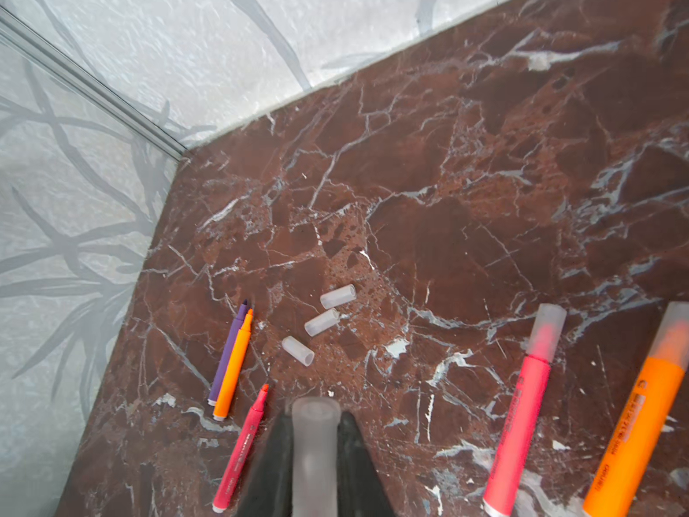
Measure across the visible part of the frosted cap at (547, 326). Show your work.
Physical span: about 3.7 cm
Opposite edges: (538, 358), (554, 305)
Span in the image = sqrt((554 - 538)^2 + (358 - 305)^2) = 55 px
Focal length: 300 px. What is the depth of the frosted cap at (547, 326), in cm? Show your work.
Depth = focal length * physical span / span in the image = 300 * 3.7 / 55 = 20.2 cm
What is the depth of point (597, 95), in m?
0.25
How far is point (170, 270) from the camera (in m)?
0.55
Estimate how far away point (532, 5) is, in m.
0.32
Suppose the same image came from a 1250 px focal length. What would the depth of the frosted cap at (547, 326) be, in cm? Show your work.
Depth = focal length * physical span / span in the image = 1250 * 3.7 / 55 = 84.1 cm
